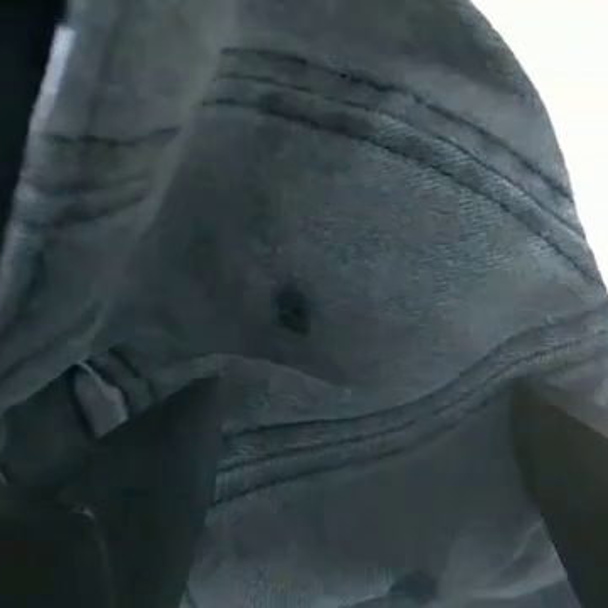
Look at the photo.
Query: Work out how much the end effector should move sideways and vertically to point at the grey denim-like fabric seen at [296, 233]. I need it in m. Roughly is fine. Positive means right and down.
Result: (-0.01, -0.03)
